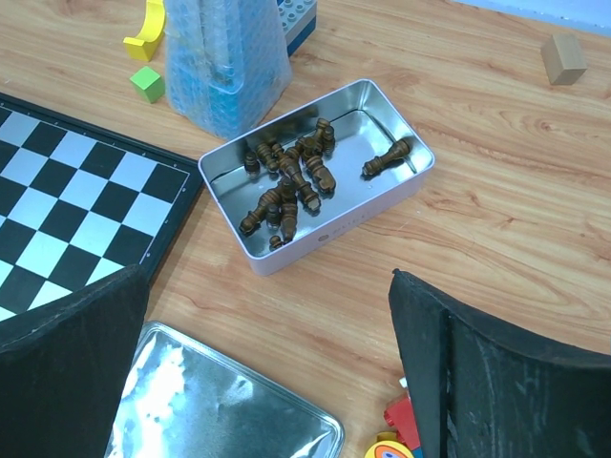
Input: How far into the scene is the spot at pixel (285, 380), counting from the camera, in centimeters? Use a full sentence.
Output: The distance between the lens and the spot at pixel (285, 380) is 34.6 centimeters.
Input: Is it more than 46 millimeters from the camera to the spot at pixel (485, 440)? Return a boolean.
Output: True
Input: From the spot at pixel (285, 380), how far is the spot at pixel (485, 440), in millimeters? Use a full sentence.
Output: The distance of the spot at pixel (285, 380) from the spot at pixel (485, 440) is about 283 millimeters.
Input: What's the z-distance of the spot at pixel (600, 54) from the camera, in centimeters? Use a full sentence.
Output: The z-distance from the camera to the spot at pixel (600, 54) is 48.7 centimeters.
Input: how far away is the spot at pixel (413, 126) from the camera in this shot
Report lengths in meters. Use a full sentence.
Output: Looking through the camera, the spot at pixel (413, 126) is about 0.445 meters away.
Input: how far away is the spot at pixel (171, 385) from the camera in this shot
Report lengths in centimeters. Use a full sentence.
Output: Seen from the camera, the spot at pixel (171, 385) lies at a depth of 33.9 centimeters.
